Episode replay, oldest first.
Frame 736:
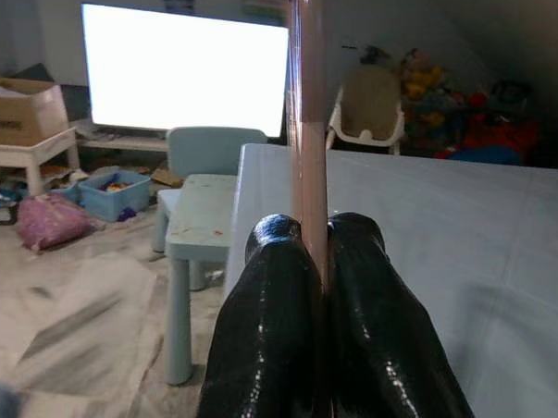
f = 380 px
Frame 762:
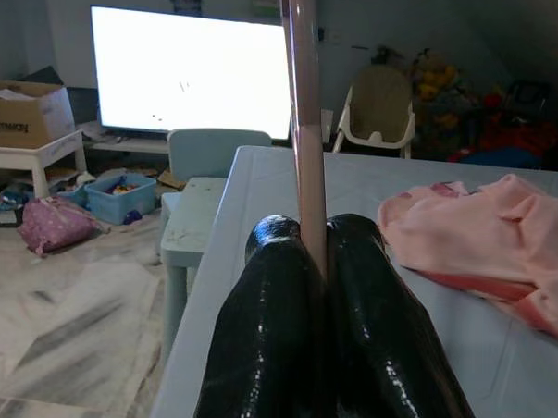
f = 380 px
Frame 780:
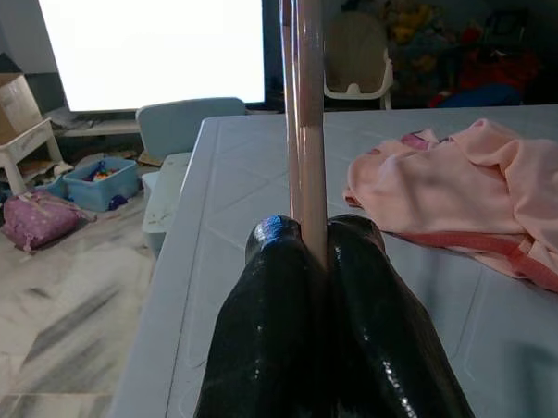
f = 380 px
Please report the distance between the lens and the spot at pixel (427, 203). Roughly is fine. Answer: 30 centimetres.
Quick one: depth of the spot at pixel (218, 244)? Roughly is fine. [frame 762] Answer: I'd estimate 34 centimetres.
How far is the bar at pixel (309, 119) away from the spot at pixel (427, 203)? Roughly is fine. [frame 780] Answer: My estimate is 24 centimetres.
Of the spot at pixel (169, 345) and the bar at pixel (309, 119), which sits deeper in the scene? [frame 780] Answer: The spot at pixel (169, 345) is further away.
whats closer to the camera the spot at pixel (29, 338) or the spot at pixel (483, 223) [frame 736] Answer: The spot at pixel (483, 223) is nearer.
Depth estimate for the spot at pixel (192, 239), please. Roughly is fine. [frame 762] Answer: The depth is 89 centimetres.
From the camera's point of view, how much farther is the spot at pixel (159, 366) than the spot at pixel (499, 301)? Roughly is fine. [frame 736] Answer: I'd say 82 centimetres.
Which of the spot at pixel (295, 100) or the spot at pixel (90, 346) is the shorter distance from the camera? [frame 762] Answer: The spot at pixel (295, 100), by the look of it.
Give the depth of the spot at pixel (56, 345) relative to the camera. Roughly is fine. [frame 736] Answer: Depth: 115 centimetres.
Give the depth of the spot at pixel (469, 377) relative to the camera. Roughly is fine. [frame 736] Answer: The spot at pixel (469, 377) sits about 21 centimetres away.
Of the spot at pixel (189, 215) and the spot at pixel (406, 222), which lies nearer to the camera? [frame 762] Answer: The spot at pixel (406, 222).
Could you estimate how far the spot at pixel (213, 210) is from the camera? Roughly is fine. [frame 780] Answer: That's 35 centimetres.
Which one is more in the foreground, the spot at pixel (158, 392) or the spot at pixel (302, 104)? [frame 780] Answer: It looks like the spot at pixel (302, 104) is nearer.
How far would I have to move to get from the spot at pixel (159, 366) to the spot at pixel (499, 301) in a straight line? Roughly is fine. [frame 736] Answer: Around 105 centimetres.
